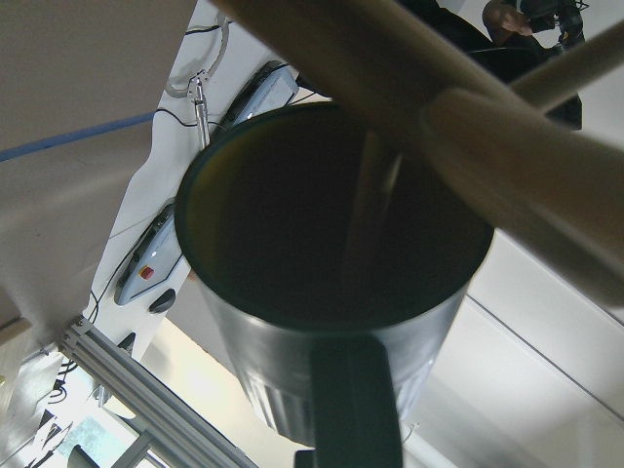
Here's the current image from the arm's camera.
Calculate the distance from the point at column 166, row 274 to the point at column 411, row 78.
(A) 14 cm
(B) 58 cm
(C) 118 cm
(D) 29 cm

(C)

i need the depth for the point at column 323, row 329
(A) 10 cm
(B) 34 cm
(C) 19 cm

(A)

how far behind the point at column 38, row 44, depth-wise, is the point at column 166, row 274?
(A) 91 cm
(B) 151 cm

(A)

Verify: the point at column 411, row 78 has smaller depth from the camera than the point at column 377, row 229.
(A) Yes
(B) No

(A)

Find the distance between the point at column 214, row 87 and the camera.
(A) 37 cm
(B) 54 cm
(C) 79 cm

(C)

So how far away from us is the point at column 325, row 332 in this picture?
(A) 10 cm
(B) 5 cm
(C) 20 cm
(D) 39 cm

(A)

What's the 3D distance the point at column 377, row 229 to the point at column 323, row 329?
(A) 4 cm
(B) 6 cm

(B)

